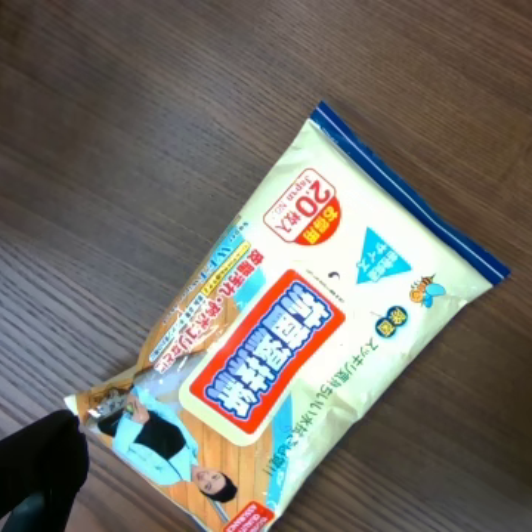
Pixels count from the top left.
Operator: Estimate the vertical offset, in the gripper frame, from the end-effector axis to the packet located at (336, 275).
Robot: Down by 4.4 centimetres
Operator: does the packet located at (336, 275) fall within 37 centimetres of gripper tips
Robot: Yes
